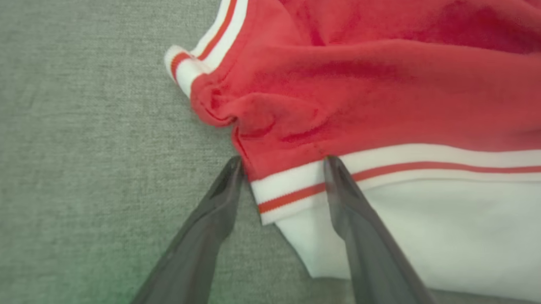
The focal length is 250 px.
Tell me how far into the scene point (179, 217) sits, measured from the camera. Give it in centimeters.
9.0 cm

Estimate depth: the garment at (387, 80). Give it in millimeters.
110 mm

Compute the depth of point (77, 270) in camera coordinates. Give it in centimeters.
7.8 cm

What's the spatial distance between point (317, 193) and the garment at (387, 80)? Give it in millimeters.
61 mm

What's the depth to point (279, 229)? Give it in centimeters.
9.4 cm

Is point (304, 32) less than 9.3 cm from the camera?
No

